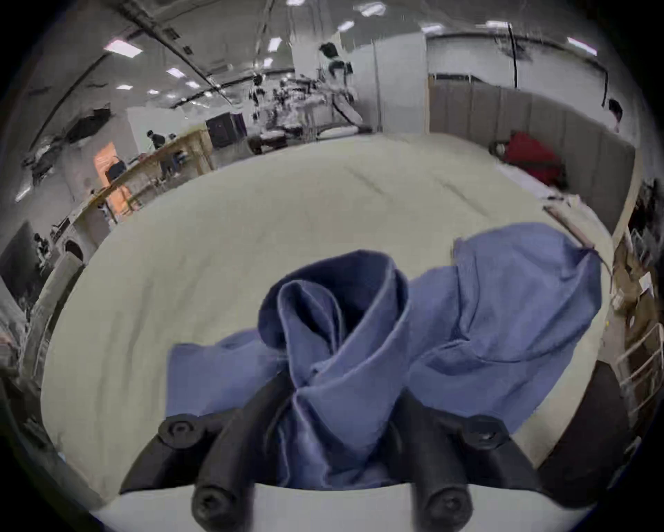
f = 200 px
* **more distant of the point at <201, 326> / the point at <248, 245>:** The point at <248, 245>
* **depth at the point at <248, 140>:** 2795 millimetres
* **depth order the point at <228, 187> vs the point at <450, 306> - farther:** The point at <228, 187>
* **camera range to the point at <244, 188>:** 458 millimetres
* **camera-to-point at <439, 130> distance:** 841 millimetres
